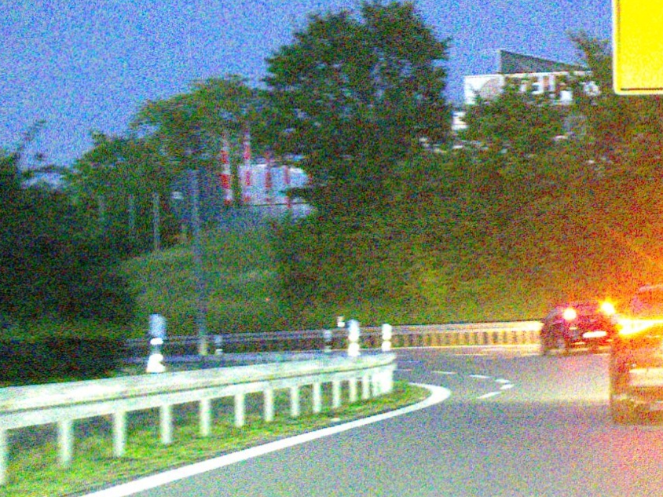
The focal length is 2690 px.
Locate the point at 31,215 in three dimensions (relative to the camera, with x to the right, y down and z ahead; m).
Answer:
(-4.24, -0.46, 38.37)

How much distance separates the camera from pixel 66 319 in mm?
37994

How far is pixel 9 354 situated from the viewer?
3606 centimetres

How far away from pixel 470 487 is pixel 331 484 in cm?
130

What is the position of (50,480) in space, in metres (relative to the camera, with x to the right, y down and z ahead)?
(-2.07, 1.71, 19.97)

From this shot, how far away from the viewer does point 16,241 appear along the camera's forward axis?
3766 cm

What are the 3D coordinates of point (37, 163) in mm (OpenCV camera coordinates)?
(-4401, -1254, 40629)

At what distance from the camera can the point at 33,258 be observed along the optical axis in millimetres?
38399

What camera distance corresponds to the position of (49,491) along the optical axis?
1940 cm

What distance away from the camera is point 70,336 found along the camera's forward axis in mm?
38498

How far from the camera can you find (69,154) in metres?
40.7

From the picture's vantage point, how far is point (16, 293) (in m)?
38.2

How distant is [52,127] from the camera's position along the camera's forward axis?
4095cm
